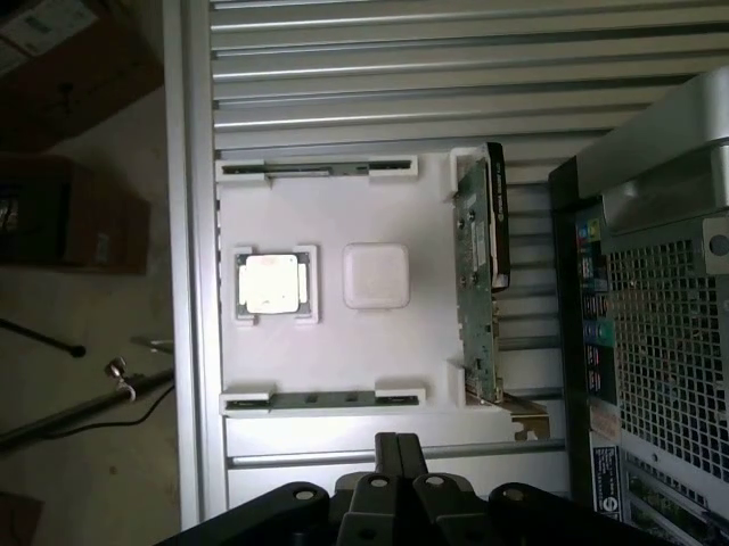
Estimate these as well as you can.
Question: Distance to the like stick @ (319, 171) exceeds distance to the computer case @ (661, 341) by how much in inches? Number only.
Answer: 3.5

